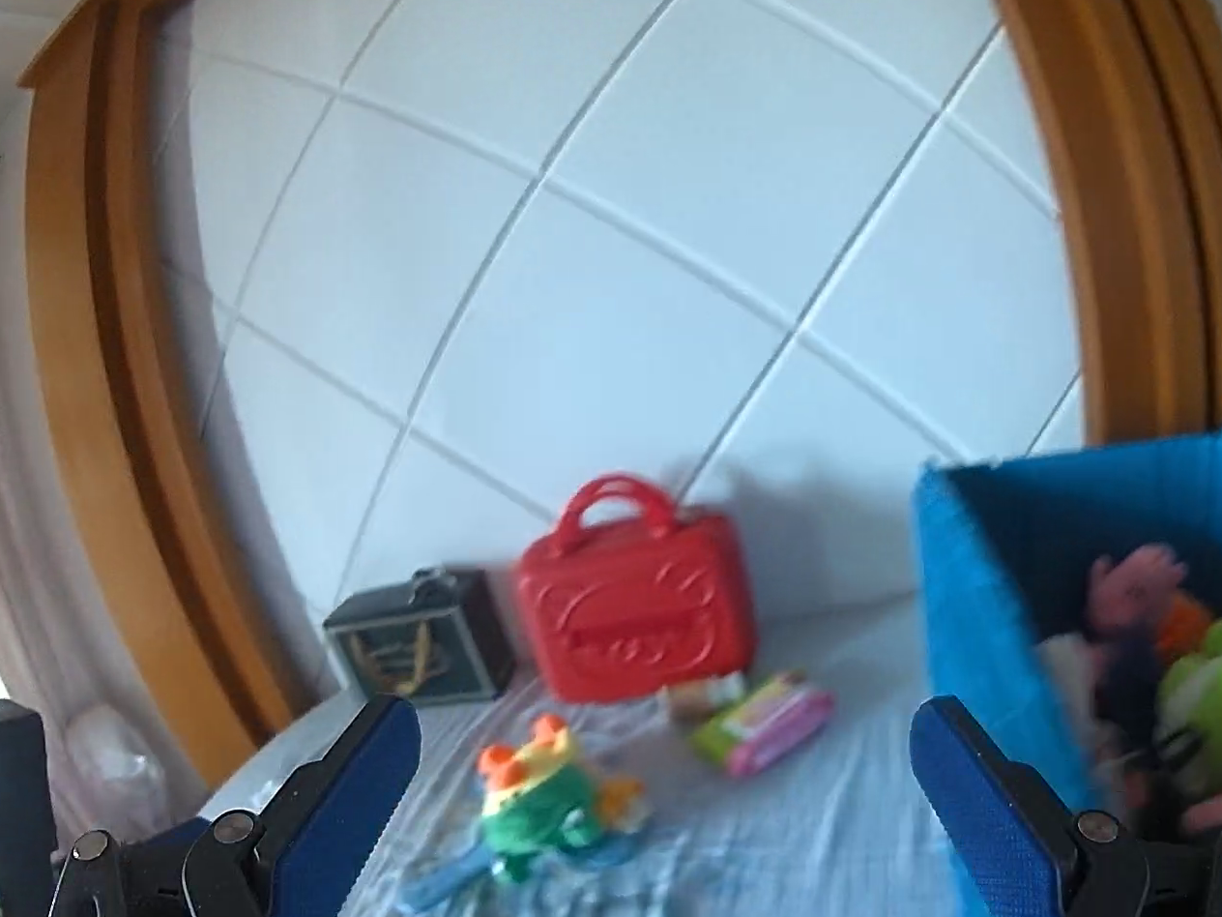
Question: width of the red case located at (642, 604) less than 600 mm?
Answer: Yes.

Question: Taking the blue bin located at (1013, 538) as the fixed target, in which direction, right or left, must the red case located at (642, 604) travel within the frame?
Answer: Right.

